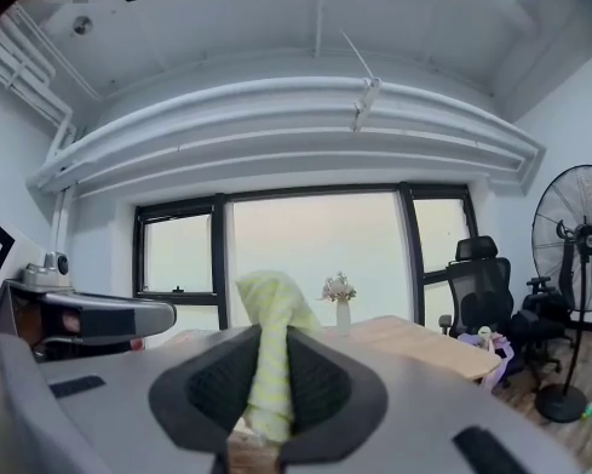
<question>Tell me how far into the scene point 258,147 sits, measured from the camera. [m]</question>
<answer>1.29</answer>
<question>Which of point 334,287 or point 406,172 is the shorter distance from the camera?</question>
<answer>point 334,287</answer>
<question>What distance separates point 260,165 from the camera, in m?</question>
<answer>1.29</answer>
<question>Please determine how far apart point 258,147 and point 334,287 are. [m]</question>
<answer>1.12</answer>
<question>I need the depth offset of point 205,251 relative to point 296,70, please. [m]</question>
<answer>0.64</answer>
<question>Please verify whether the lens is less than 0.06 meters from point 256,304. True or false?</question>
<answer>false</answer>
